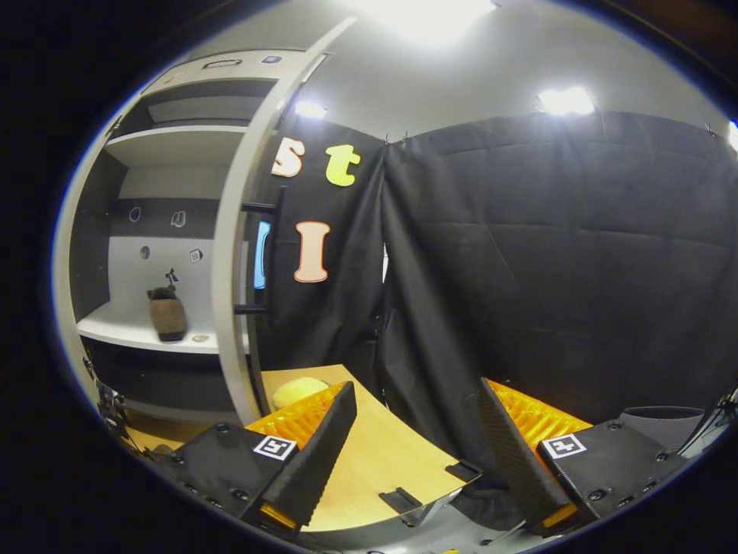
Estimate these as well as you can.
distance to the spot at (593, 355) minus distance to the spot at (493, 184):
-29.5 cm.
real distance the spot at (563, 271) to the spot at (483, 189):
44.7 cm.
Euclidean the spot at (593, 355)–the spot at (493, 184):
74.0 cm.
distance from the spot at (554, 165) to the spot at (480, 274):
51.8 cm.
